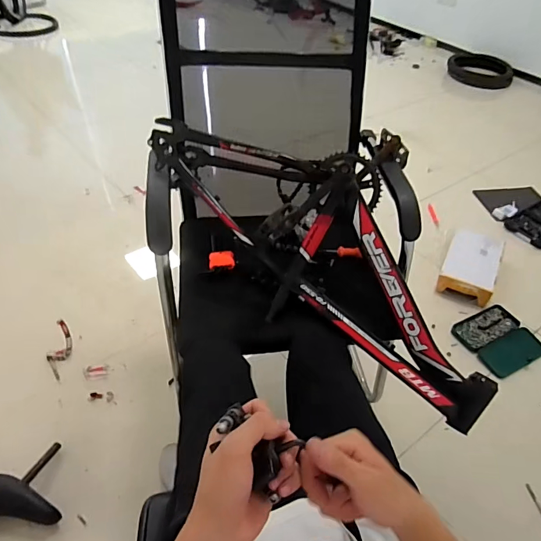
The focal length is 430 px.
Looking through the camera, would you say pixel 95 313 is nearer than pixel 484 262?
Yes

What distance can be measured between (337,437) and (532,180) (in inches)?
88.25

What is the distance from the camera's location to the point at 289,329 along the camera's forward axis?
86.0cm

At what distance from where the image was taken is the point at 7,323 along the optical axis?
141.5 centimetres

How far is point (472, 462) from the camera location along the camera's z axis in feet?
3.421

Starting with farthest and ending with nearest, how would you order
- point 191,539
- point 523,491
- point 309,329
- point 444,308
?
1. point 444,308
2. point 523,491
3. point 309,329
4. point 191,539

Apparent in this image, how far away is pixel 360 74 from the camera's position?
3.340ft

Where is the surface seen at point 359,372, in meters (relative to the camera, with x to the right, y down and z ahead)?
(0.282, 0.327, 1.279)

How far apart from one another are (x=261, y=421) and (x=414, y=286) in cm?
147.3

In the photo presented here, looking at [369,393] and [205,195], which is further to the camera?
[369,393]

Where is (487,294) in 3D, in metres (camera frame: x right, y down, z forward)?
(0.799, 0.098, 1.503)

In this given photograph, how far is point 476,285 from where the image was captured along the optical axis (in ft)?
4.993

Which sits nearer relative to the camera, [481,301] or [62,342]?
[62,342]

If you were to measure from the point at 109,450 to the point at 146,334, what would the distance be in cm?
38.9

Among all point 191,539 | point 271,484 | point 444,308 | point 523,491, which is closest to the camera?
point 191,539

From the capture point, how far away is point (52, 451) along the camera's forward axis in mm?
1057

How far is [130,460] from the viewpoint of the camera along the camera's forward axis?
1.076 metres

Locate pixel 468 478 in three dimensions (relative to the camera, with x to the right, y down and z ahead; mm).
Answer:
(526, 553, 1024)

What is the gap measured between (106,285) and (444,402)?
1189 millimetres

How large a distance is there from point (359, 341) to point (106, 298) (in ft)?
3.237

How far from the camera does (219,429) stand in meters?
0.338

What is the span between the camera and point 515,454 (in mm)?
1085

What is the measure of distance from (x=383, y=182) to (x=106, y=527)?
101.4 cm
